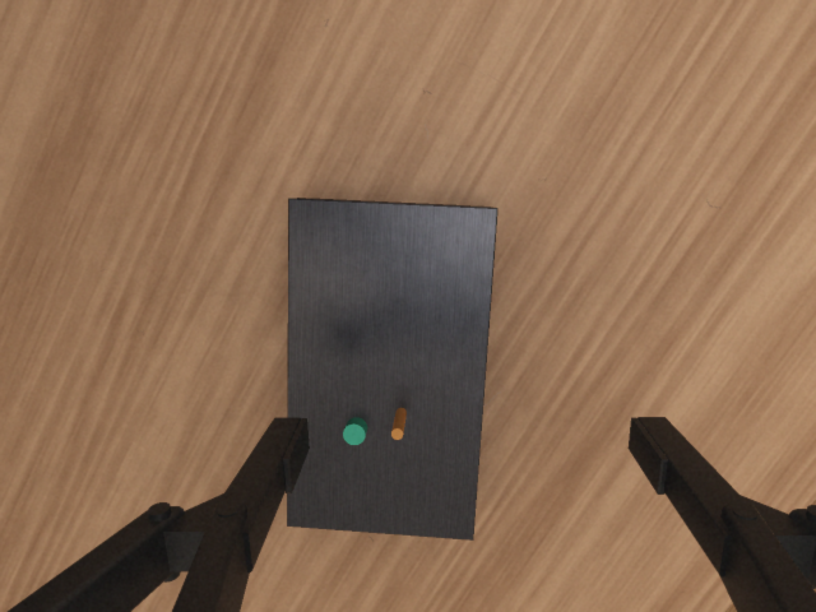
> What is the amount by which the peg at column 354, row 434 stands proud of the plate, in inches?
0.3 in
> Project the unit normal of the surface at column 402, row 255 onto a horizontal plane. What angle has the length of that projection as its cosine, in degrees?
90 degrees
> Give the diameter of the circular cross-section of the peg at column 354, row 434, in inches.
0.3 in
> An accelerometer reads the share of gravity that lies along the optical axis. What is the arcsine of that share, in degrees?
79 degrees
